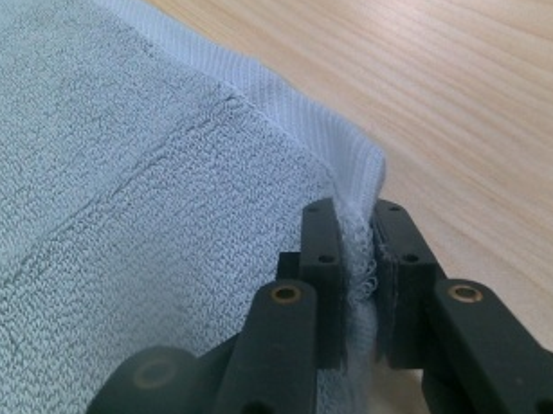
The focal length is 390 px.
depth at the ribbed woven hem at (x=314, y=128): 12.9 cm
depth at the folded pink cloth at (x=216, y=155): not in view
